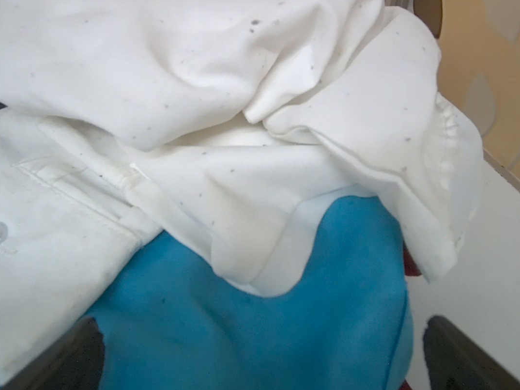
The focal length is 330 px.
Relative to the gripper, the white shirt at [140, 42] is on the left.
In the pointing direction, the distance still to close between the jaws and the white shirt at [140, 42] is 7 centimeters.
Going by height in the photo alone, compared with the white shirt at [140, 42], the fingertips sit lower.
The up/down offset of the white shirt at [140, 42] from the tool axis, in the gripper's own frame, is 6 centimeters up.
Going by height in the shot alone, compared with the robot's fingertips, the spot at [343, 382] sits lower.
